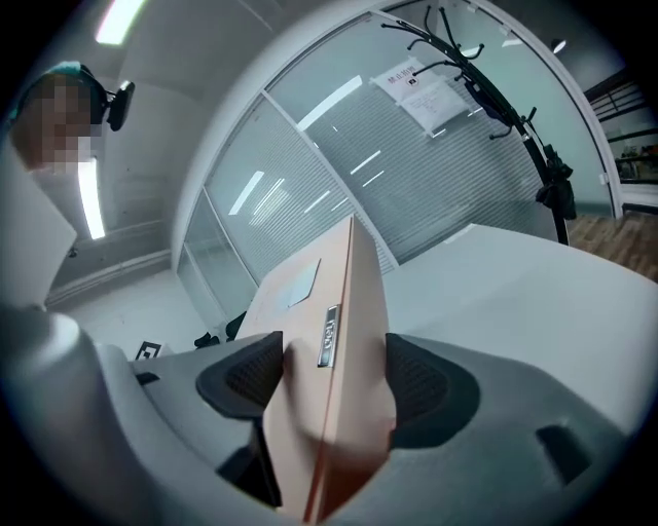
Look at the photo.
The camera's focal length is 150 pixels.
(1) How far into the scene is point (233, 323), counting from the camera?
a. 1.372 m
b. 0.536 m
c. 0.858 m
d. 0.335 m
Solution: a
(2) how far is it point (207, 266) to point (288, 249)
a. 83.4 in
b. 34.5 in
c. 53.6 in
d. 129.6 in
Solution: c
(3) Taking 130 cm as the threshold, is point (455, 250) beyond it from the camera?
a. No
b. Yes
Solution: a
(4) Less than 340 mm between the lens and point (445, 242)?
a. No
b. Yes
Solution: a
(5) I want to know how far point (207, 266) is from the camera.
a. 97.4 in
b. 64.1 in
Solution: b
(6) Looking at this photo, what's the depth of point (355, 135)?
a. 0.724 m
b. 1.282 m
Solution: a
